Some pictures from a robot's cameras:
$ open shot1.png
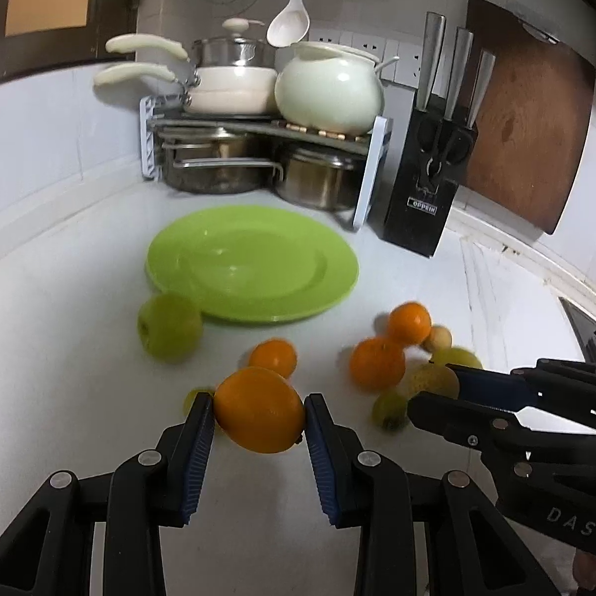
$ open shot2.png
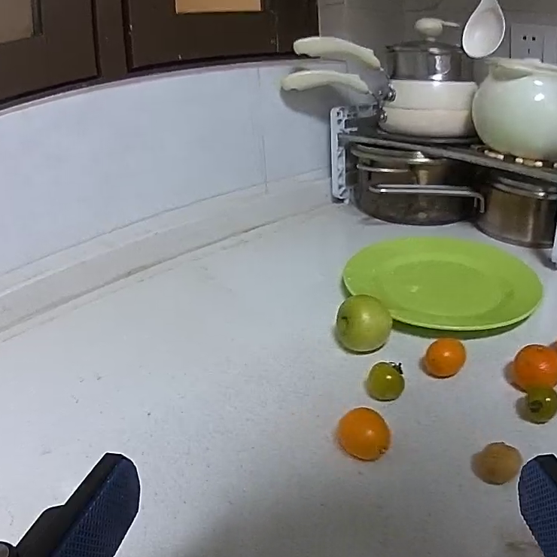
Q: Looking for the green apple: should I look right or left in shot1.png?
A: Left
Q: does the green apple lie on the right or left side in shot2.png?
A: Right
